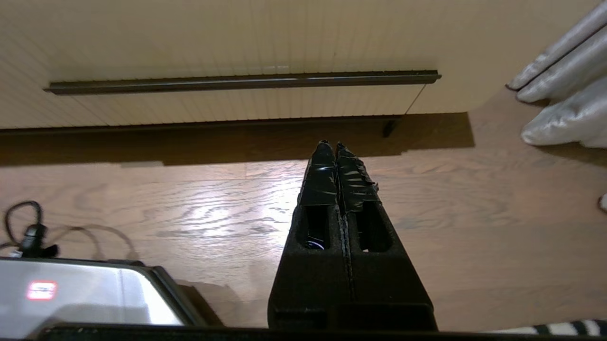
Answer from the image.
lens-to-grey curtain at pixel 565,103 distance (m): 0.662
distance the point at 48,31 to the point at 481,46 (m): 0.556
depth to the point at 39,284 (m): 0.398
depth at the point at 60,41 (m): 0.376
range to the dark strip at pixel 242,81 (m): 0.461
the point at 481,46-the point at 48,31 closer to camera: point at 48,31
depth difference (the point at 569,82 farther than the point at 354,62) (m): 0.208
